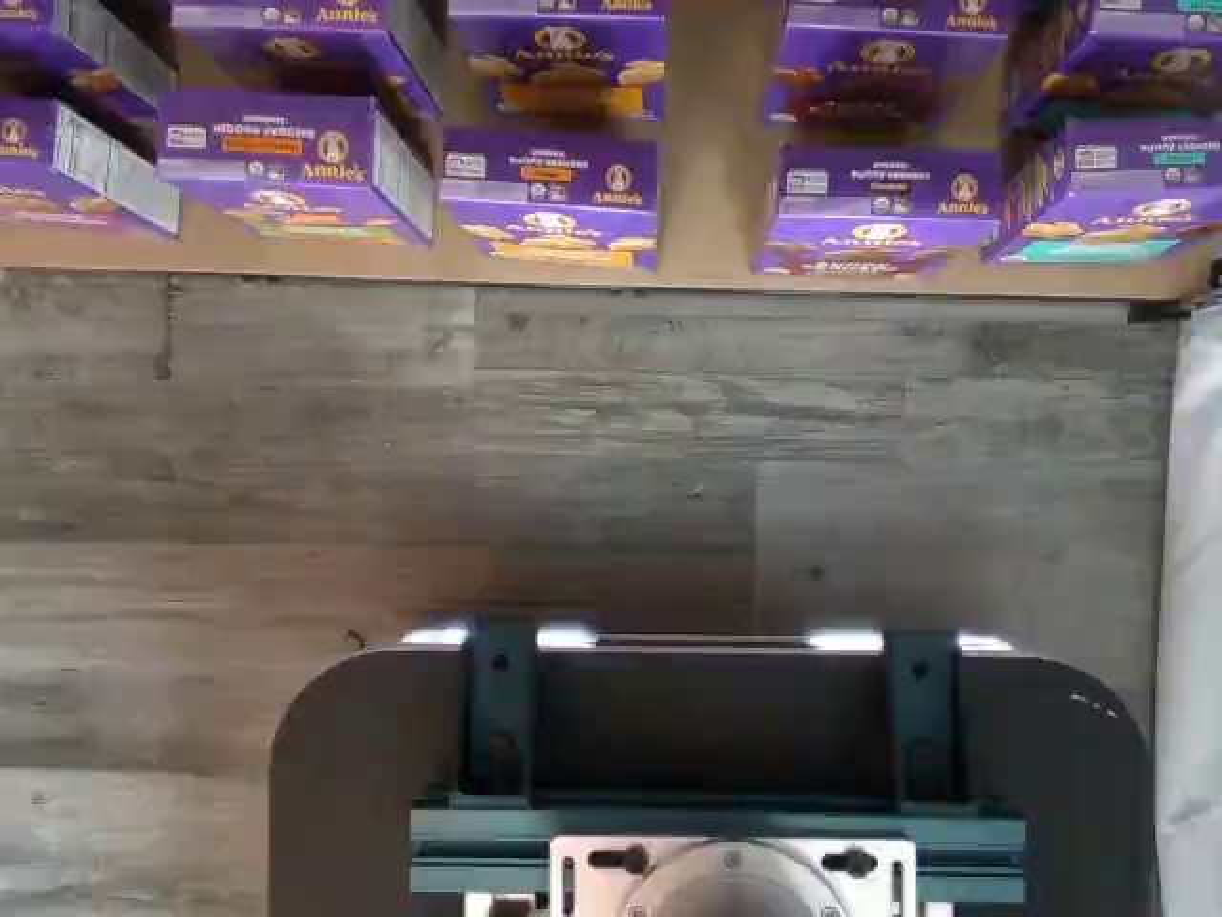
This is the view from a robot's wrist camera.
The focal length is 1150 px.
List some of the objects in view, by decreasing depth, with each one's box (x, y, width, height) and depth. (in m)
- purple snack box: [451, 0, 215, 120]; 0.792 m
- purple snack box: [768, 0, 248, 128]; 0.777 m
- purple snack box: [1006, 0, 216, 126]; 0.751 m
- purple snack box: [0, 97, 179, 138]; 0.742 m
- purple snack box: [157, 90, 278, 155]; 0.727 m
- purple snack box: [441, 128, 218, 141]; 0.726 m
- purple snack box: [756, 145, 245, 132]; 0.722 m
- purple snack box: [985, 118, 237, 146]; 0.718 m

